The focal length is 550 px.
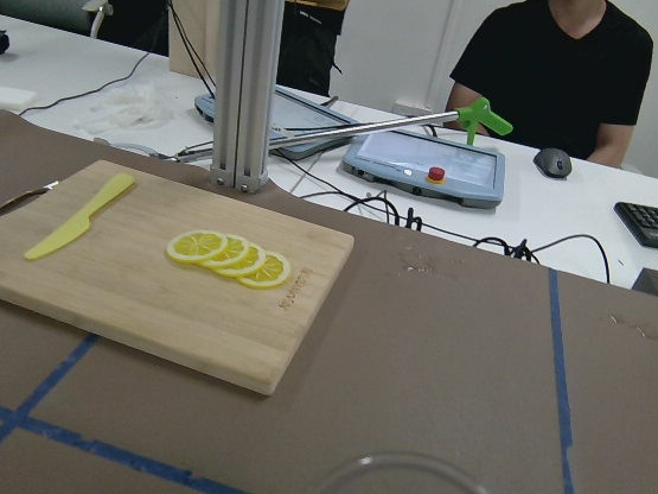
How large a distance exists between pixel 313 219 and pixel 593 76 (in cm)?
109.7

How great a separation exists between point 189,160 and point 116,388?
0.575 metres

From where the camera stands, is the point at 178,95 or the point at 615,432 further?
the point at 178,95

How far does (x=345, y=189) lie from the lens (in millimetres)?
961

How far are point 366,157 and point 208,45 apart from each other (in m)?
0.549

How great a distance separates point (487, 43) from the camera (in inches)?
58.04

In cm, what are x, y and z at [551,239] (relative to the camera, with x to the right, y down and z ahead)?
(37.8, -1.3, 92.0)

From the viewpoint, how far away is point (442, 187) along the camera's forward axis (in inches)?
37.83

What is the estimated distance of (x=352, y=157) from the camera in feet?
3.311

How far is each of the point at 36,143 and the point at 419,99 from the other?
2015mm

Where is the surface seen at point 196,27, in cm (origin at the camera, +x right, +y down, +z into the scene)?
(-30.5, -50.3, 126.9)

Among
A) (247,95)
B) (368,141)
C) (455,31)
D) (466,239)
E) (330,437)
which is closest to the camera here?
(330,437)

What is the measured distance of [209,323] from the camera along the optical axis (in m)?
0.471

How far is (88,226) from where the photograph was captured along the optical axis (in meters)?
0.555

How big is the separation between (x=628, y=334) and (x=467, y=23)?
6.607 ft

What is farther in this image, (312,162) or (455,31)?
(455,31)

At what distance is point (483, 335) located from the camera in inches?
21.11

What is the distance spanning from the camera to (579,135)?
1464 mm

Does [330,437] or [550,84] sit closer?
[330,437]

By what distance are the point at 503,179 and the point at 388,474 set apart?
2.441 feet

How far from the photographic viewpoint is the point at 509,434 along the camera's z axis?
17.35 inches

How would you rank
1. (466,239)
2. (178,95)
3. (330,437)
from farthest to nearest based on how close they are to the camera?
(178,95), (466,239), (330,437)

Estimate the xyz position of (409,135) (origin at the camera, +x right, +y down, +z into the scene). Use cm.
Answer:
(16.7, -23.0, 113.2)
